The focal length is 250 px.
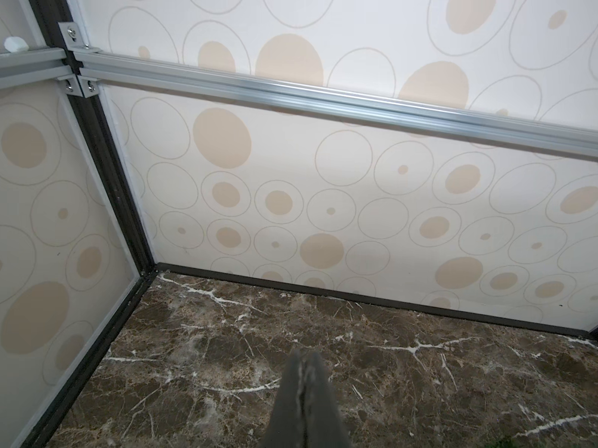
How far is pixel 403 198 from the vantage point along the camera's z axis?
495 millimetres

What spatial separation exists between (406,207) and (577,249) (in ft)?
1.25

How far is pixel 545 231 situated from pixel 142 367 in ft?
2.69

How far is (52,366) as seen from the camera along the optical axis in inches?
17.53

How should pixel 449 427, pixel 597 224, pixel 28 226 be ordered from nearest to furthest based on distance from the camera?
pixel 28 226, pixel 449 427, pixel 597 224

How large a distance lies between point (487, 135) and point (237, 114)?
0.39 meters

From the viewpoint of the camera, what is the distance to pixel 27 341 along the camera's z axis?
394mm

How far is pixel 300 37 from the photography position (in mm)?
353

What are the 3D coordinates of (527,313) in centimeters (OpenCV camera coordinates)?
(60.1, 21.9, 64.9)

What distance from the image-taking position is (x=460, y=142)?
41.9 centimetres

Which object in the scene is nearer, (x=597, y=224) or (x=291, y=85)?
(x=291, y=85)

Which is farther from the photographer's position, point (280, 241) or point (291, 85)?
point (280, 241)

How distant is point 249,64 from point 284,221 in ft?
0.94

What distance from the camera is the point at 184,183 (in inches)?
20.39

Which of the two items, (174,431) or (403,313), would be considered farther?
(403,313)

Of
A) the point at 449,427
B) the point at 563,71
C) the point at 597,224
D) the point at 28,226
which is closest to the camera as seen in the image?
the point at 563,71

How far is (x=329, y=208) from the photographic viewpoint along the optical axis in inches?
20.69

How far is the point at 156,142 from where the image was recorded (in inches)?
18.49

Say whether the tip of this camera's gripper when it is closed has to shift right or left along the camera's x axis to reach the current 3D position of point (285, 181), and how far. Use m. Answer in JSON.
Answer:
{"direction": "left", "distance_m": 0.028}

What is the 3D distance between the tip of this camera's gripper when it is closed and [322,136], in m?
0.39

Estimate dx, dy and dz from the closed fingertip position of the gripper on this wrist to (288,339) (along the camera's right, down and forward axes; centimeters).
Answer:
(-2.4, 17.6, 43.2)

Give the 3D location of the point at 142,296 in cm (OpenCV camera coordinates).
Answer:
(-35.1, 15.2, 56.8)

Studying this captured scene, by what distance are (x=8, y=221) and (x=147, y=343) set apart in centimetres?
28.1

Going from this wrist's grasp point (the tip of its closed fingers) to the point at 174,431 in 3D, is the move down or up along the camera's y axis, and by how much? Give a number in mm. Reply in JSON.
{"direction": "down", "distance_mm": 256}

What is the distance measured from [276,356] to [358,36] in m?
0.53

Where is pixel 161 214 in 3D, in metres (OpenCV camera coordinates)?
(-0.309, -0.020, 0.570)

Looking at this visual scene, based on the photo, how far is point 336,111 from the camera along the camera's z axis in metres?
0.38
